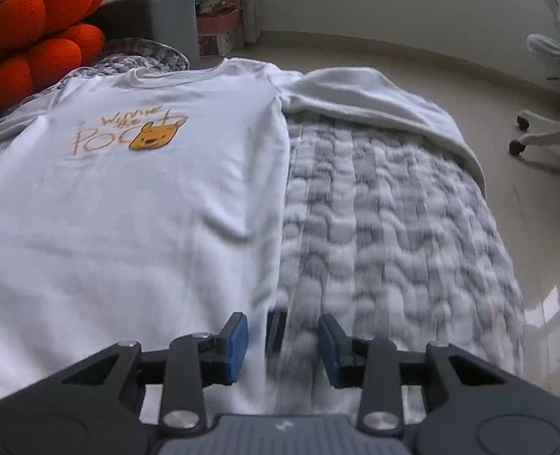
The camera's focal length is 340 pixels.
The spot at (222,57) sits 71.9in from the camera.
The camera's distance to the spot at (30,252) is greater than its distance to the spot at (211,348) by 4.2in.
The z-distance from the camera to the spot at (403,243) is 8.1in.
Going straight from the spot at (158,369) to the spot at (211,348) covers 0.7in.
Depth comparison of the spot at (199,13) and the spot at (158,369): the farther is the spot at (199,13).
